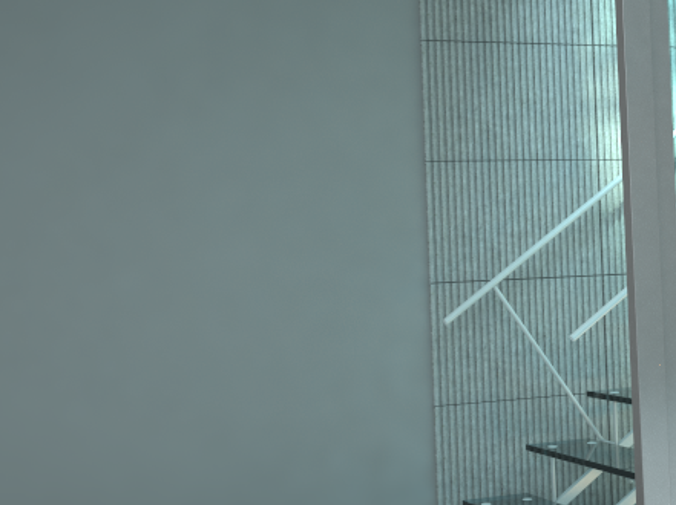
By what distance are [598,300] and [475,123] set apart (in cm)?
76

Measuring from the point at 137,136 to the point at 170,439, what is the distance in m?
0.93

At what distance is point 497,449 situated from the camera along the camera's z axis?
4547 millimetres

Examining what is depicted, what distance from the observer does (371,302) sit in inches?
174

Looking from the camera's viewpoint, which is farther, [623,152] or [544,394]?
[544,394]

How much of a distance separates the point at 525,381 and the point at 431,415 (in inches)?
13.9

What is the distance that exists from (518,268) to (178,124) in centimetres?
125

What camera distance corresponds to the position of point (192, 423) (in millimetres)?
4230

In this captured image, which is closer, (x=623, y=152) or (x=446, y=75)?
(x=623, y=152)

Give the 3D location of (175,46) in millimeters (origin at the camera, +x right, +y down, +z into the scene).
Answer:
(-501, -639, 4224)

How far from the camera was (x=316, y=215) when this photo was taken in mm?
4365

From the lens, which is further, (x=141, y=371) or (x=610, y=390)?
(x=610, y=390)

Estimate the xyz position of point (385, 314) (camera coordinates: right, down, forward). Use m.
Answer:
(0.16, 0.20, 4.44)

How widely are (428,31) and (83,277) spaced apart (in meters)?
1.38

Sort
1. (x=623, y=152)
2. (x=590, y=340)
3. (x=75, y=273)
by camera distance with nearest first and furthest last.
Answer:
(x=623, y=152) < (x=75, y=273) < (x=590, y=340)

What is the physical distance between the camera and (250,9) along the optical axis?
14.1 ft

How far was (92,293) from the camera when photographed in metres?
4.13

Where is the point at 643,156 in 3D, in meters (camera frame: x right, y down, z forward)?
(0.56, -0.18, 2.48)

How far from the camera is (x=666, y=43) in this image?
250 centimetres

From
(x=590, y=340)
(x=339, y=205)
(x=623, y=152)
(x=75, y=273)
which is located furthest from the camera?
(x=590, y=340)

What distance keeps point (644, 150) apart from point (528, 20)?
7.25ft

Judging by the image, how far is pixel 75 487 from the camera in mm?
4114

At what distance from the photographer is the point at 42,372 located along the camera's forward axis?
13.4 ft
